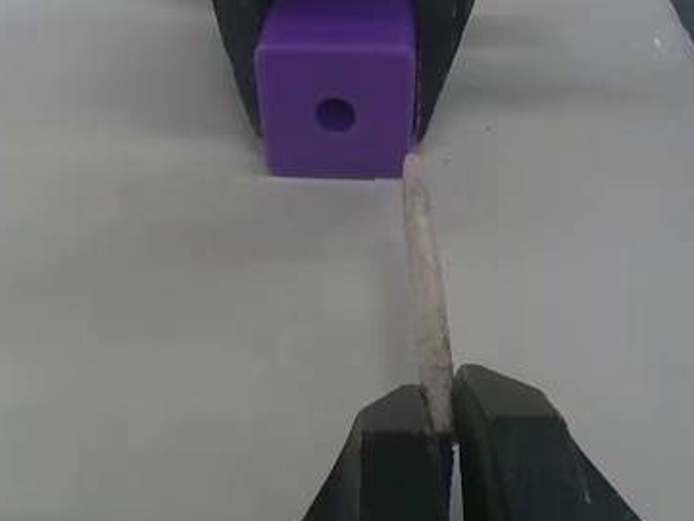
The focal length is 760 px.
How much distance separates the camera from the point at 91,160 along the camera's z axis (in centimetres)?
16.3

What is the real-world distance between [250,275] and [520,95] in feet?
0.266

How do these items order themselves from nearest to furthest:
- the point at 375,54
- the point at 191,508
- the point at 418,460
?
the point at 418,460 → the point at 191,508 → the point at 375,54

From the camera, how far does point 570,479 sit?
0.069 meters

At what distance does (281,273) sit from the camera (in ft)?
0.458

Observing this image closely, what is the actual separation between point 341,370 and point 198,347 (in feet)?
0.080

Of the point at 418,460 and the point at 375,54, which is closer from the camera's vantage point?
the point at 418,460

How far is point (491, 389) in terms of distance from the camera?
0.280 ft

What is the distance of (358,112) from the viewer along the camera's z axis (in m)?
0.149

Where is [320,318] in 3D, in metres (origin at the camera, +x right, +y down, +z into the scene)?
(-0.005, 0.010, 0.132)

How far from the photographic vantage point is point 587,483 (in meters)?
0.069

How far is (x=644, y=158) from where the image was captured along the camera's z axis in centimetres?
16.3

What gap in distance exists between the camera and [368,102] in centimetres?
14.8

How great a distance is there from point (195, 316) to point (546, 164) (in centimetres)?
8.0

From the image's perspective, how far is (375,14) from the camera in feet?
0.495

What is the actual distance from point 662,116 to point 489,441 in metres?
0.126

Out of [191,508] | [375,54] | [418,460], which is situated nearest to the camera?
[418,460]

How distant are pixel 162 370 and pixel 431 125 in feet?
0.270

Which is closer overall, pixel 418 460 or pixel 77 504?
pixel 418 460

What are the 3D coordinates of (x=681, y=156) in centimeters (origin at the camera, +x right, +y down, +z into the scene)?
(7.3, -2.2, 16.4)

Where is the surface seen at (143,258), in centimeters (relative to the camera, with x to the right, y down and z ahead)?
(-3.8, 0.0, 14.3)

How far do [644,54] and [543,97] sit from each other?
3.6 cm
